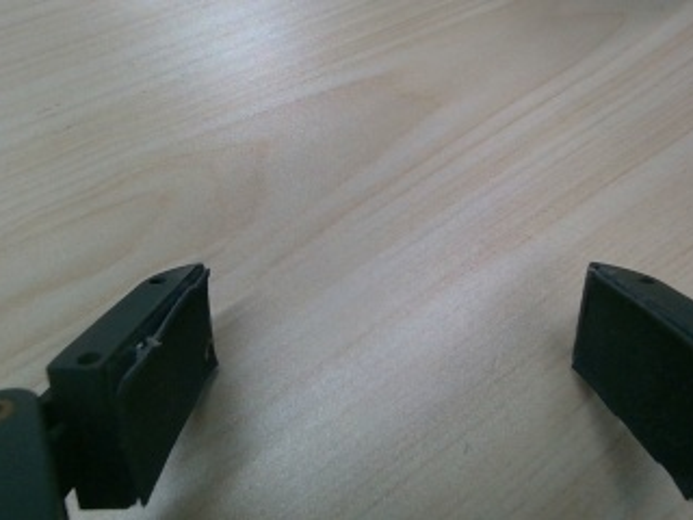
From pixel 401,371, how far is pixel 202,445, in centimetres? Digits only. 5
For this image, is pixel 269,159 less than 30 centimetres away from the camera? Yes.
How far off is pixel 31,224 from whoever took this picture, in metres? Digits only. 0.12
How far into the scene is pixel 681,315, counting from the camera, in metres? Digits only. 0.07
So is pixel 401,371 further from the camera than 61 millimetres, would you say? Yes.
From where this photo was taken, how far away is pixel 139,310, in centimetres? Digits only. 7
